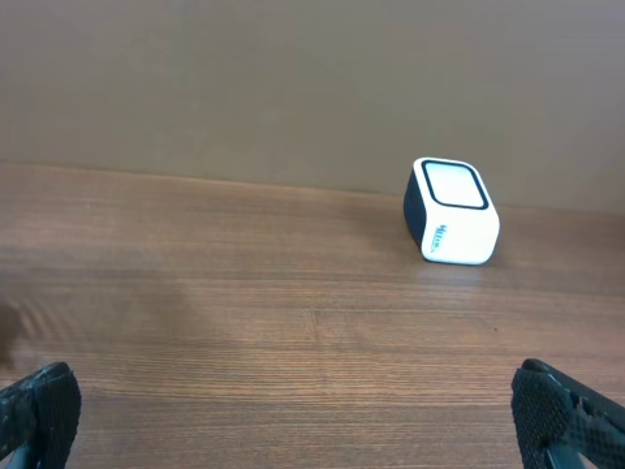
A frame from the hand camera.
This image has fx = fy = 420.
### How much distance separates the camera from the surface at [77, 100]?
54.9 centimeters

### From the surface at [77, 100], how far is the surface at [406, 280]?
48.1 centimeters

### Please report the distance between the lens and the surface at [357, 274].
46.0 centimeters

